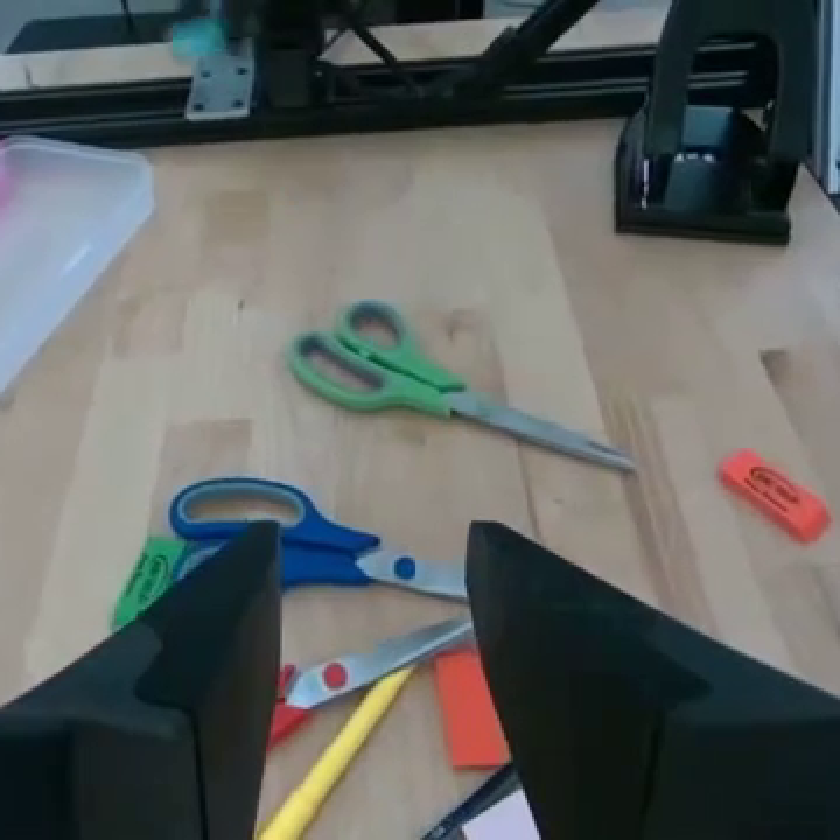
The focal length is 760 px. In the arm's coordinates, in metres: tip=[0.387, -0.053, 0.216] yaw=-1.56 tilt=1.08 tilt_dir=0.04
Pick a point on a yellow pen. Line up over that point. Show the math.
Yellow pen: at (306, 801)
Spot straight below the gripper: below the picture
Gap right in the picture ≈ -0.026 m
Gap up in the picture ≈ 0.024 m
Picture right, in the arm's axes = (cos(yaw), sin(yaw)) = (cos(-1.56), sin(-1.56)) = (0.011, -1.000)
Picture up, in the arm's axes = (-sin(yaw), cos(yaw)) = (1.000, 0.011)
Move = gap right × picture right + gap up × picture up = -0.026 × (0.011, -1.000) + 0.024 × (1.000, 0.011) = (0.024, 0.026) m
New position = tip + move = (0.387, -0.053) + (0.024, 0.026) = (0.411, -0.027) m
Distance to move = √(0.024² + 0.026²) = 0.035 m
Lined up before the move (within 0.02 m)? 0.035 ≥ 0.02, so no
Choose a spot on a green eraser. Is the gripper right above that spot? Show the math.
Green eraser: at (159, 556)
Spot straight below the gripper: below the picture
Gap right in the picture ≈ -0.096 m
Gap up in the picture ≈ 0.134 m
Picture right, in the arm's axes = (cos(yaw), sin(yaw)) = (cos(-1.56), sin(-1.56)) = (0.011, -1.000)
Picture up, in the arm's axes = (-sin(yaw), cos(yaw)) = (1.000, 0.011)
Move = gap right × picture right + gap up × picture up = -0.096 × (0.011, -1.000) + 0.134 × (1.000, 0.011) = (0.133, 0.097) m
New position = tip + move = (0.387, -0.053) + (0.133, 0.097) = (0.520, 0.044) m
Distance to move = √(0.133² + 0.097²) = 0.165 m
Lined up (within 0.02 m)? 0.165 ≥ 0.02, so no
